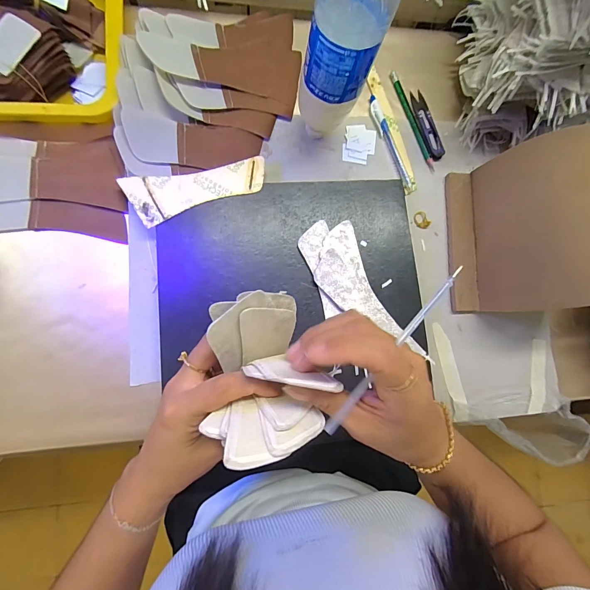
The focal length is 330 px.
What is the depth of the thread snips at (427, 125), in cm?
45.4
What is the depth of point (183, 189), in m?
0.383
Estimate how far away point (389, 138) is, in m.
0.440
